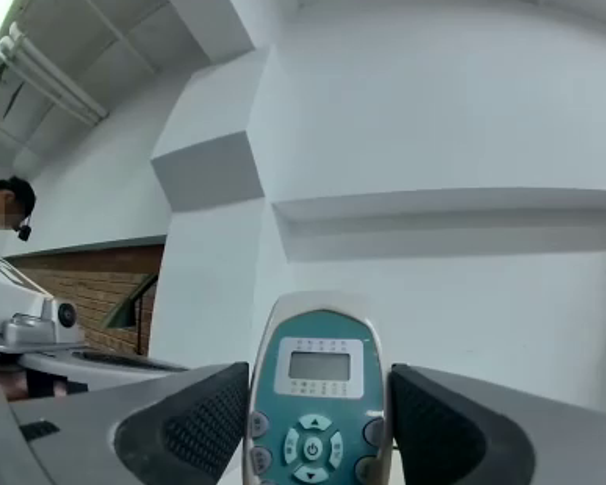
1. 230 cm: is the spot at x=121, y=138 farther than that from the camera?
Nope.
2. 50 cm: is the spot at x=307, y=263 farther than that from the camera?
Yep.
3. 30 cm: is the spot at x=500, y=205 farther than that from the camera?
Yep.
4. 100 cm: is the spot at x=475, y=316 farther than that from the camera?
Nope.
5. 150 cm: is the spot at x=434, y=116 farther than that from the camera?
Nope.
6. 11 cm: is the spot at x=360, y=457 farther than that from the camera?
Nope.
